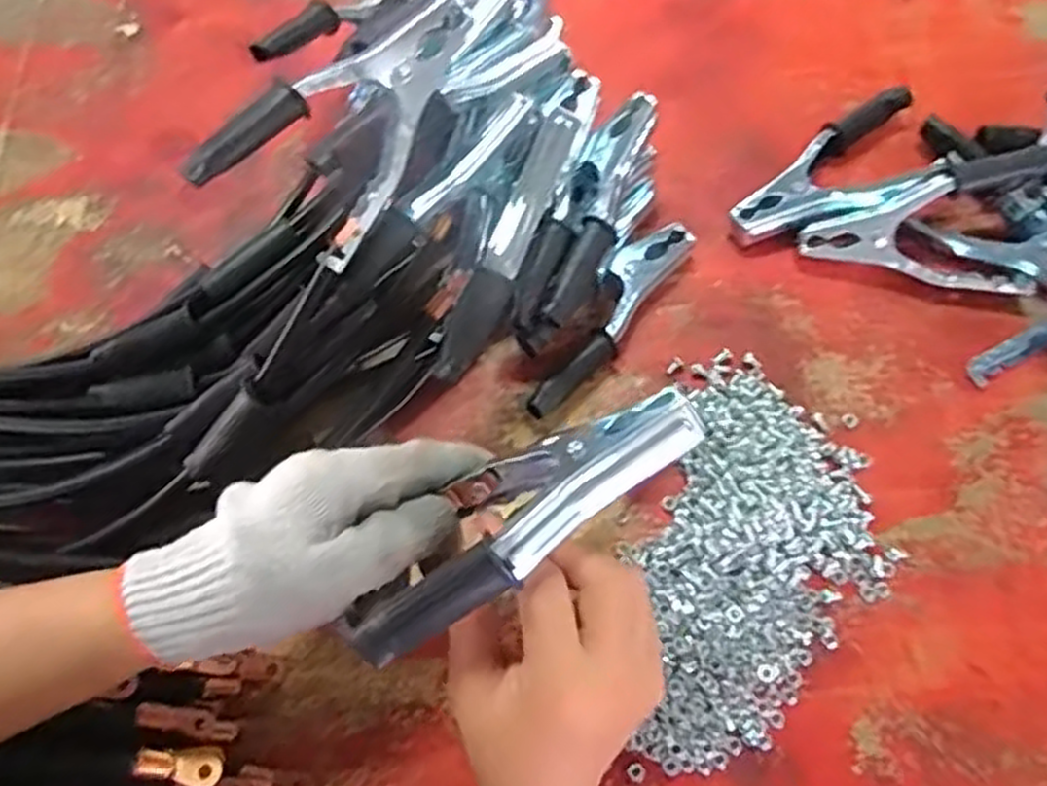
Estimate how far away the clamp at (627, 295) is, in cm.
45.7
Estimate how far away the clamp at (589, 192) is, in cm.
42.4
